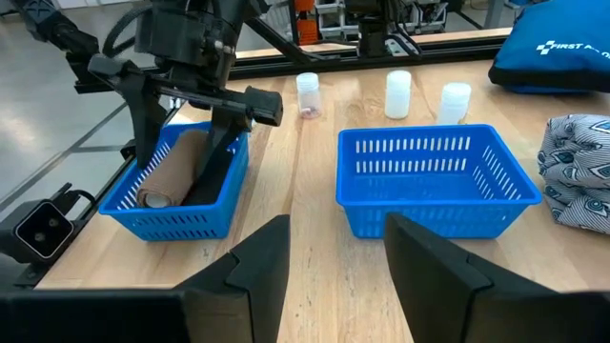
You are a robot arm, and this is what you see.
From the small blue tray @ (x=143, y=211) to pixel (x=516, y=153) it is 0.398 m.
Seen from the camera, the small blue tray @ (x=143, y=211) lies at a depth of 0.269 m.
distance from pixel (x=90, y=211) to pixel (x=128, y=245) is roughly 0.092 m
